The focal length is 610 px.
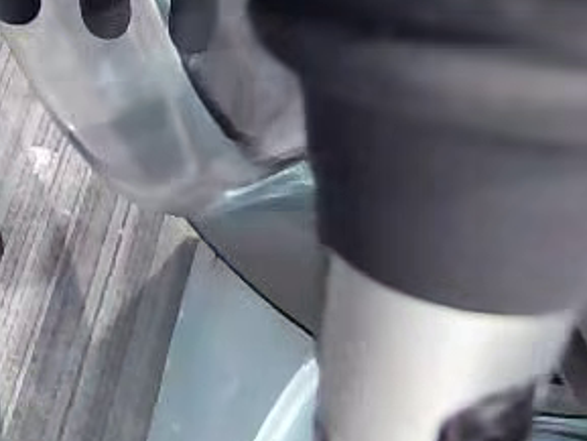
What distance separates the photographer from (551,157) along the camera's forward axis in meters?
0.06

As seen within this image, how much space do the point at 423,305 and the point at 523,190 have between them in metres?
0.02

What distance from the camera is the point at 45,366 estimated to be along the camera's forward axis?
21.91 inches

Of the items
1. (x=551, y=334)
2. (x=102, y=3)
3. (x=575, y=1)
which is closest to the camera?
(x=575, y=1)

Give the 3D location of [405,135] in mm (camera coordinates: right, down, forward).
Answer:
(9, -7, 55)

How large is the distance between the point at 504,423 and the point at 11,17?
0.16 meters

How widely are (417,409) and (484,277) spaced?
0.03m

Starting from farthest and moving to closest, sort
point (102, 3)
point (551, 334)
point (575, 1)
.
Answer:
point (102, 3) > point (551, 334) > point (575, 1)

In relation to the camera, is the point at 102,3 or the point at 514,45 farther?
the point at 102,3

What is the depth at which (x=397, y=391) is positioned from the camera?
3.33 inches

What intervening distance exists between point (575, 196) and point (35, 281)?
564 mm

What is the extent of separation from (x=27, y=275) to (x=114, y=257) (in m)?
0.08

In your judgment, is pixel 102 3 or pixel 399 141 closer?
pixel 399 141

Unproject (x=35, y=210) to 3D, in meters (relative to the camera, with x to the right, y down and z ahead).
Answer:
(-0.245, -0.008, 0.556)

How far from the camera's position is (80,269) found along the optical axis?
1.888 ft

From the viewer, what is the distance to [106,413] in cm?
58.3

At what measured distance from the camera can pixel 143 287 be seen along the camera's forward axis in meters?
0.61

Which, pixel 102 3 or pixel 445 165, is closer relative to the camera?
pixel 445 165

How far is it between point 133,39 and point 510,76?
0.14m

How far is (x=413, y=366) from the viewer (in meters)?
0.08

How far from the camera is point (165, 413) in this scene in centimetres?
58.4

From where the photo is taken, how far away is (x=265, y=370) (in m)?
0.45

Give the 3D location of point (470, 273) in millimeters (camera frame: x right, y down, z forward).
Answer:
(17, 5, 66)
